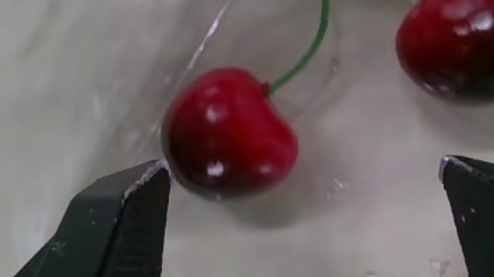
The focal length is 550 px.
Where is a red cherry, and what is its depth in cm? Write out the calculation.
Pixel: (228, 144)
Edge pixels: (194, 83), (255, 190)
Size in pixels = sqrt((255 - 194)**2 + (190 - 83)**2) = 123 px
Physical size ~ 3.0 cm
Depth = focal length * physical size / size in pixels = 550 * 3.0 / 123 = 13.4 cm
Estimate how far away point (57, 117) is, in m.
0.152
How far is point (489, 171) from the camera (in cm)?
9.4
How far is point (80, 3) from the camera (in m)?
0.151
